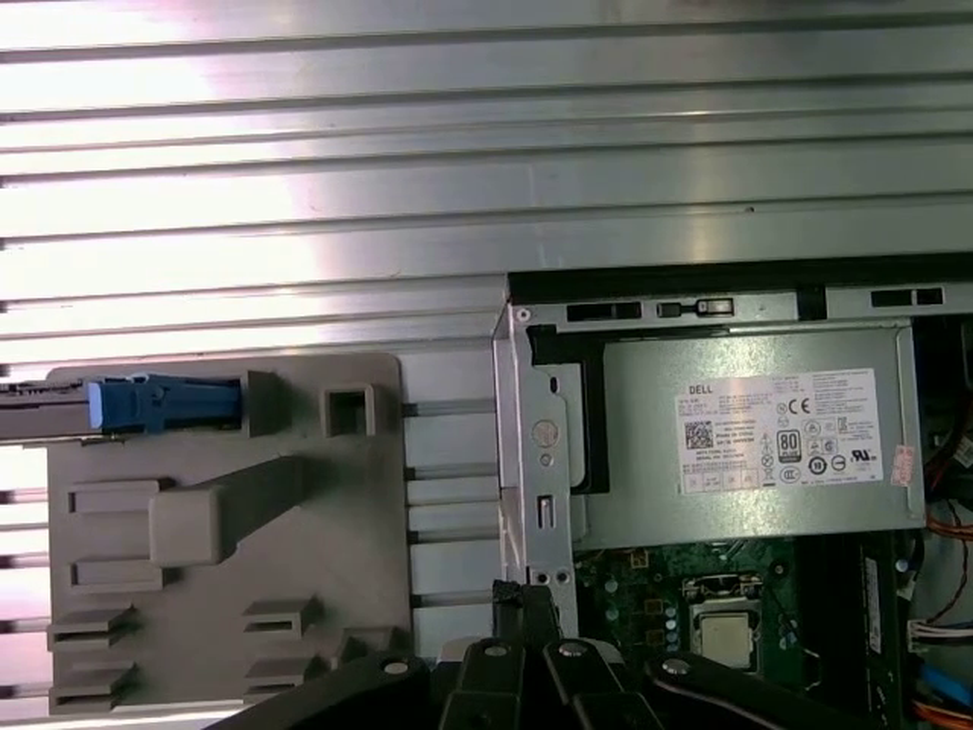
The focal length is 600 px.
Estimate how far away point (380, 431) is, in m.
0.35
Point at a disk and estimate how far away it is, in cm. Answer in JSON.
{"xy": [160, 405], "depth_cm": 24.9}
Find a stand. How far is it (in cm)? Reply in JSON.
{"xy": [198, 578], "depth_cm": 36.5}
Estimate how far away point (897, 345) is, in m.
0.23
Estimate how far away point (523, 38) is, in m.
0.39
